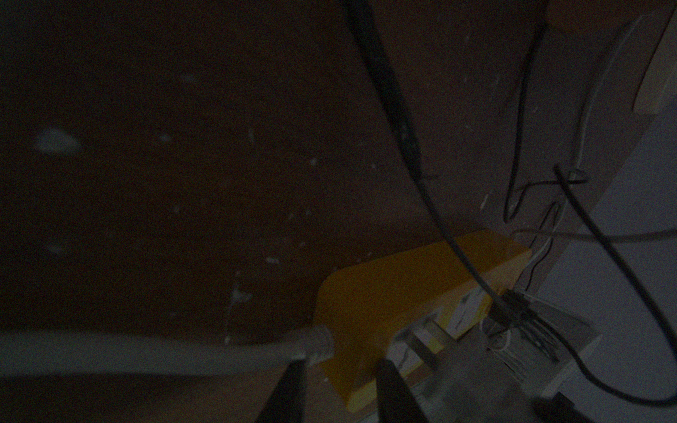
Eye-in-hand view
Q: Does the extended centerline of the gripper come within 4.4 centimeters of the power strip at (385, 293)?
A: yes
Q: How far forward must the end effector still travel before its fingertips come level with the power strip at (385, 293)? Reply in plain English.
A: Projected onto the approach axis, the distance from the fingertips to the power strip at (385, 293) comes to 1.2 centimeters.
